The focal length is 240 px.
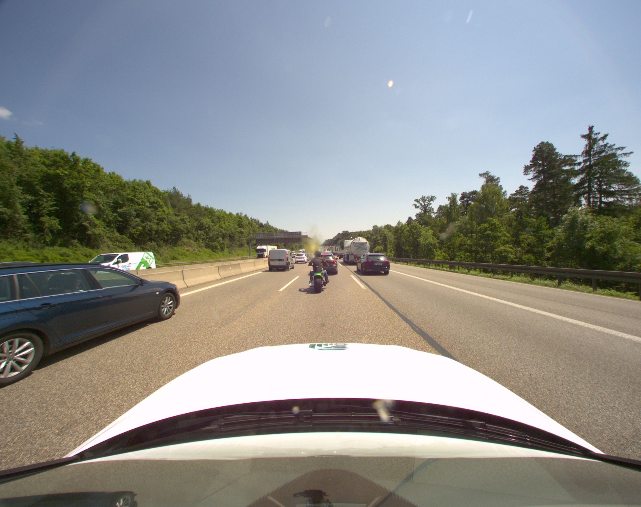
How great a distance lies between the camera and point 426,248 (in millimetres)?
45160

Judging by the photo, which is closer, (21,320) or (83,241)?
(21,320)

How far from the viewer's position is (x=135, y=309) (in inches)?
188

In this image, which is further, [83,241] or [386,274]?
[83,241]

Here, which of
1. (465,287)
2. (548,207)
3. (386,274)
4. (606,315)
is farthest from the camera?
(548,207)

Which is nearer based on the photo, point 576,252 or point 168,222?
point 576,252

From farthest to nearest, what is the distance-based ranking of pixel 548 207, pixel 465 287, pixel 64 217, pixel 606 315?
pixel 548 207 → pixel 64 217 → pixel 465 287 → pixel 606 315

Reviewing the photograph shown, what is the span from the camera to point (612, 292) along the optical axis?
8237mm

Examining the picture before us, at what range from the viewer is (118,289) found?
14.6 ft

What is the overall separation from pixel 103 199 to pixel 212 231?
3813 cm

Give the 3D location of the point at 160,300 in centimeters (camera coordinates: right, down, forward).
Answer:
(-375, 109, 549)

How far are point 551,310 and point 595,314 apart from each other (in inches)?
29.4

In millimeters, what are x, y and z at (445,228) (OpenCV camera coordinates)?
(28808, -5637, 57481)

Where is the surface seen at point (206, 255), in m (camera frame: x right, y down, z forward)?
(-31.67, 0.84, 64.00)

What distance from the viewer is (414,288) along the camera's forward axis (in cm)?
995

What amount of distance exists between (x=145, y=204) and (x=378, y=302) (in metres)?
58.5

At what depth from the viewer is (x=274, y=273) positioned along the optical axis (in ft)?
60.9

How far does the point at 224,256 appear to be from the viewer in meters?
72.7

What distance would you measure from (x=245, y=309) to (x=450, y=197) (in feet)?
199

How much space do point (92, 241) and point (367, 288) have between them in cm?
4570

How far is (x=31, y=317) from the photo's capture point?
3131 millimetres

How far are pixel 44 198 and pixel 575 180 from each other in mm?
75605

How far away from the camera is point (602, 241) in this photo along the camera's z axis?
29532mm
